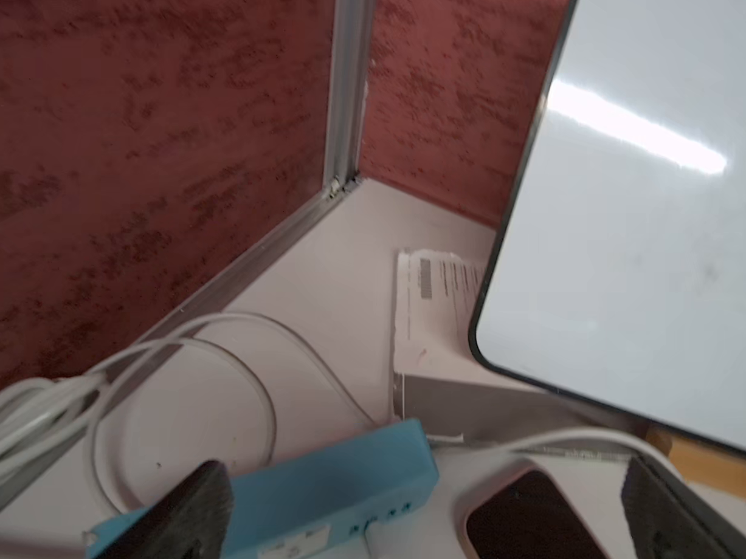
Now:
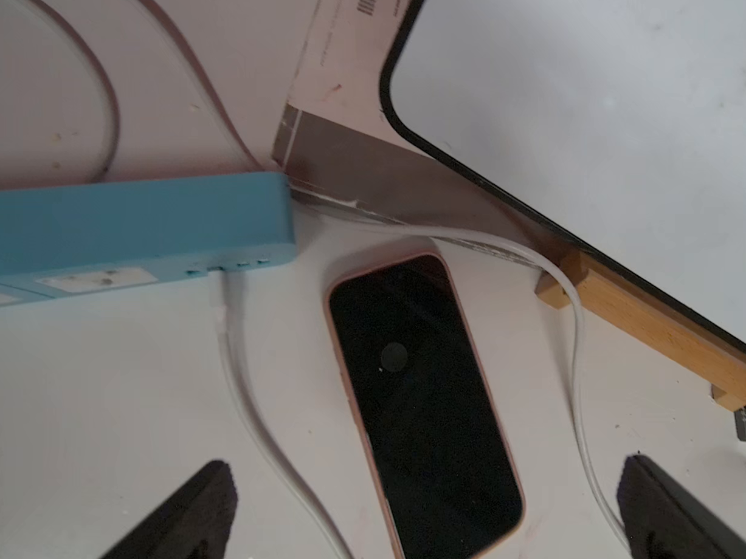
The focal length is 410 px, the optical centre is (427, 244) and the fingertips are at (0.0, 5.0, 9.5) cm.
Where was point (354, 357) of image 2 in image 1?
out of view
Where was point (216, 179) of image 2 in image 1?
[364, 437]
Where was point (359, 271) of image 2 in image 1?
[482, 498]
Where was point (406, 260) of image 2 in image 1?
[516, 479]
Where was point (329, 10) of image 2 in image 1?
[404, 303]
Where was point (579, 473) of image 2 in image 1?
out of view
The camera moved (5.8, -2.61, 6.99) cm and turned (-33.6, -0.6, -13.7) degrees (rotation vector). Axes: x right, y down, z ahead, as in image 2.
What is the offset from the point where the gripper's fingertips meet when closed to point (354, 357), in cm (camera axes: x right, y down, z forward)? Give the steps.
Match in image 1: out of view, so can't triangulate
Depth by eye ≈ 21.3 cm
Right of the camera ≈ -3.8 cm
Down from the camera ≈ 5.5 cm
Offset = (right, down, depth) - fingertips = (-3.8, 5.5, 21.3) - (0.0, 5.0, 9.5) = (-3.8, 0.5, 11.8) cm
Is that point where the fingertips would close? no
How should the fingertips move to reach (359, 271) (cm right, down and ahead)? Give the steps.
Match in image 1: (482, 498)
Lens distortion: small
Corrected for the turn = (482, 498) rotated by (33.6, 0.6, 13.7) degrees = (452, 238)
Parallax in x = 452 - 359 = 93 px
Pixels from centre = 452 - 427 = 25 px
Depth = (focal length · move right - pixels from centre · move ahead) / parallax = (410 · 5.8 - 25 · 6.99) / 93 = (2378 - 174.75) / 93 = 2203.25 / 93 = 23.7 cm
Right of the camera ≈ -3.9 cm
Down from the camera ≈ 1.4 cm
Offset = (right, down, depth) - fingertips = (-3.9, 1.4, 23.7) - (0.0, 5.0, 9.5) = (-3.9, -3.6, 14.2) cm
Is that point where the fingertips would close? no
